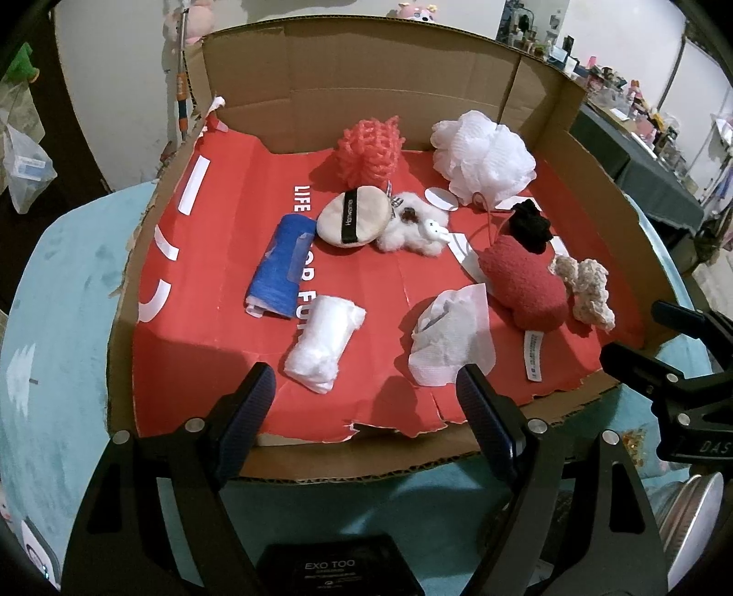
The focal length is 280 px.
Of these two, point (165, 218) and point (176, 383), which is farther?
point (165, 218)

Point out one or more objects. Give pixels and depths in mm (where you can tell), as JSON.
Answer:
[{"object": "white mesh pouf", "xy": [482, 156]}, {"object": "white wad", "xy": [322, 342], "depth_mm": 136}, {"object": "black scrunchie", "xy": [532, 225], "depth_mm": 193}, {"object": "blue roll", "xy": [282, 265], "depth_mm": 162}, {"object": "beige puff", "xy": [354, 219], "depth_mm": 180}, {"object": "metal lid", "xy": [697, 504]}]

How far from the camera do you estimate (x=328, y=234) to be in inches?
7.08

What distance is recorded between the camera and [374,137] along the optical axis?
0.565 ft

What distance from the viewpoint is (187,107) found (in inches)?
24.93

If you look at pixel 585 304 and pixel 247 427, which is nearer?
pixel 247 427

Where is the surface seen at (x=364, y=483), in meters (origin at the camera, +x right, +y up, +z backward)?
(0.000, -0.099, -0.123)

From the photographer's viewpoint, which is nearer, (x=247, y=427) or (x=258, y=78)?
(x=247, y=427)

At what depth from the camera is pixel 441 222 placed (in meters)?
0.195

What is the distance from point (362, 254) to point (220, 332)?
0.338ft

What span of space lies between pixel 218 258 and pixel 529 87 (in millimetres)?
321

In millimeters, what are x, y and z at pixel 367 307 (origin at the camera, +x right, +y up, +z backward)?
(2, -9, -169)

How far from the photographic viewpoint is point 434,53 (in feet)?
0.565

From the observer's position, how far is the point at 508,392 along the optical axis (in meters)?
0.146

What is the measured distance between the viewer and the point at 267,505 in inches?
4.36

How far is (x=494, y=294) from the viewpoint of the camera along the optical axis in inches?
6.99

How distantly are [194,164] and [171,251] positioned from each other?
7.4 centimetres

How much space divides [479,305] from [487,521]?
0.134 m
